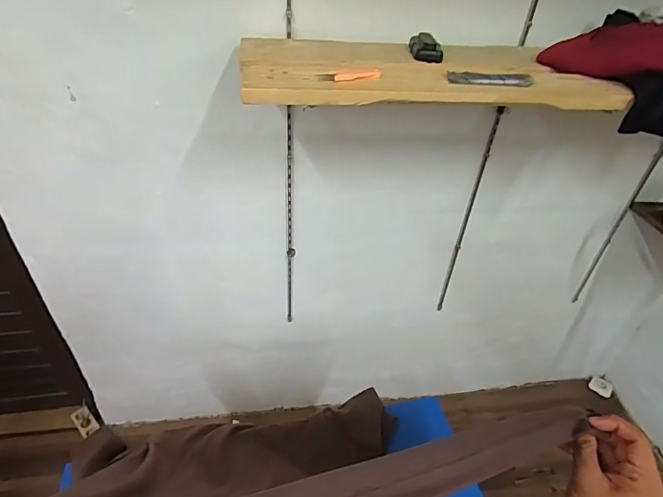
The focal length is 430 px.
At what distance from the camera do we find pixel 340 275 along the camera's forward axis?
1.356m

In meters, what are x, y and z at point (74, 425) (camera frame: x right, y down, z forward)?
(-0.936, 0.647, 1.552)

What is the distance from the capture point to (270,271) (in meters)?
1.255

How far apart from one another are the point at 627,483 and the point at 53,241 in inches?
48.45

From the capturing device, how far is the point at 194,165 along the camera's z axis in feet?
3.279

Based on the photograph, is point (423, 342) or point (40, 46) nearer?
point (40, 46)

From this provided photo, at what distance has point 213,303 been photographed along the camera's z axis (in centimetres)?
137.0

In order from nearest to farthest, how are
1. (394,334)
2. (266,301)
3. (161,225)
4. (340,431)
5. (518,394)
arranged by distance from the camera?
(340,431) → (161,225) → (266,301) → (394,334) → (518,394)

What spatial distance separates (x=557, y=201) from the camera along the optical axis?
1241 mm

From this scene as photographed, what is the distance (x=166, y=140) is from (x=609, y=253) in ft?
4.540

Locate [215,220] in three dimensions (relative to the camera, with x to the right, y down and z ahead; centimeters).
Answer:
(-30.8, -7.5, 113.0)

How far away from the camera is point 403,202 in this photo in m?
1.226

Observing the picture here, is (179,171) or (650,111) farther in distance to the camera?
(179,171)

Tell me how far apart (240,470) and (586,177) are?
112.5cm

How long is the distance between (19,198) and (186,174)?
383mm

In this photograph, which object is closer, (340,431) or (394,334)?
(340,431)

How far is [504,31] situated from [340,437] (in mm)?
921

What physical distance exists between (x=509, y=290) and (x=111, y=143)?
128.0 centimetres

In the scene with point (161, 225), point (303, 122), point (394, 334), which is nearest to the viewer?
point (303, 122)

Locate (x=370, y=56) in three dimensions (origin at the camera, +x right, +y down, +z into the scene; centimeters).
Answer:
(7.0, -34.7, 76.8)

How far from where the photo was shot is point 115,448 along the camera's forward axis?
2.441ft

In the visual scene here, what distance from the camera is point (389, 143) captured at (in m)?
1.076

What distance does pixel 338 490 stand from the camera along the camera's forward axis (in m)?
0.327
